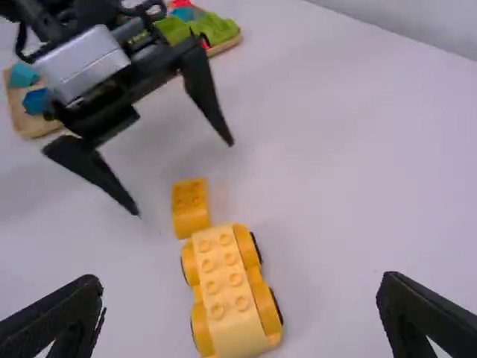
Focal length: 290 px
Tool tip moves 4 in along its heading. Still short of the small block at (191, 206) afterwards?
Yep
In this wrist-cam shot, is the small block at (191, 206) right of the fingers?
Nope
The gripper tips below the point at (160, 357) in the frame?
Nope
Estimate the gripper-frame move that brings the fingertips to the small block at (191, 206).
Left: 1.7 in, then down: 2.4 in, then forward: 6.2 in
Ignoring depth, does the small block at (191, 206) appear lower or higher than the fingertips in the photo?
Higher
